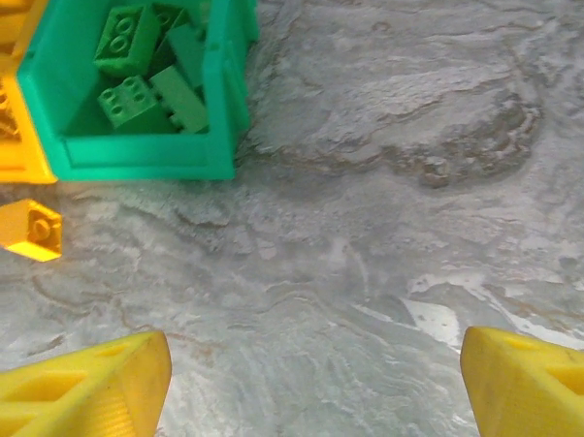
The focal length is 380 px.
One statement says the green container at (x=146, y=155) is right of the image centre; another says it is left. Which should be rejected, the first or the second?
Answer:
the first
If the left half of the photo were blacked out, could you still see the yellow lego at (x=28, y=231)?
Answer:
no
